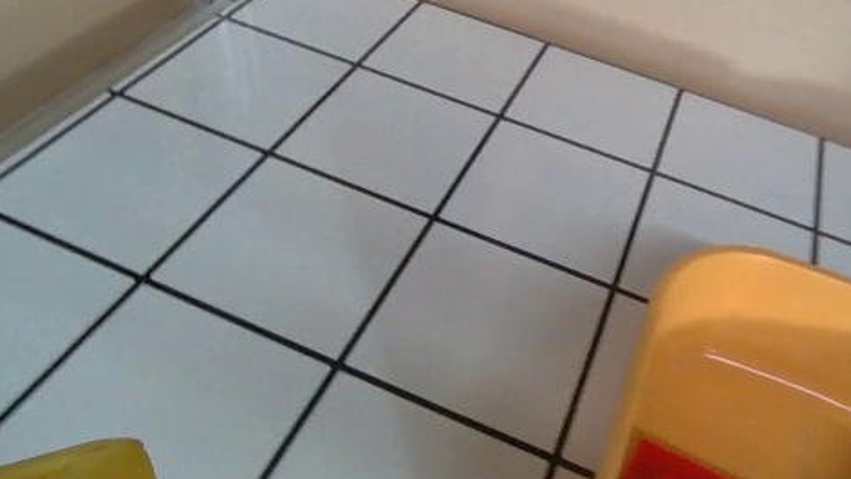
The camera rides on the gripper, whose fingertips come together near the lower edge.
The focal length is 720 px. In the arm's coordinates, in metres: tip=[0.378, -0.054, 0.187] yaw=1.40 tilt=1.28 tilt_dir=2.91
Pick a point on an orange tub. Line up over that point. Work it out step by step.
Orange tub: at (824, 340)
Going straight down, the gripper lands: below the image
Offset right in the image: about 0.169 m
Offset up in the image: about 0.143 m
Image right, in the arm's axes = (cos(yaw), sin(yaw)) = (cos(1.40), sin(1.40)) = (0.170, 0.985)
Image up, in the arm's axes = (-sin(yaw), cos(yaw)) = (-0.985, 0.170)
Move = offset right * image right + offset up * image up = 0.169 * (0.170, 0.985) + 0.143 * (-0.985, 0.170) = (-0.112, 0.191) m
Target = tip + move = (0.378, -0.054) + (-0.112, 0.191) = (0.266, 0.137) m
Distance to move = sqrt((-0.112)^2 + 0.191^2) = 0.221 m
Lined up before moving (within 0.02 m)? 0.221 >= 0.02, so no
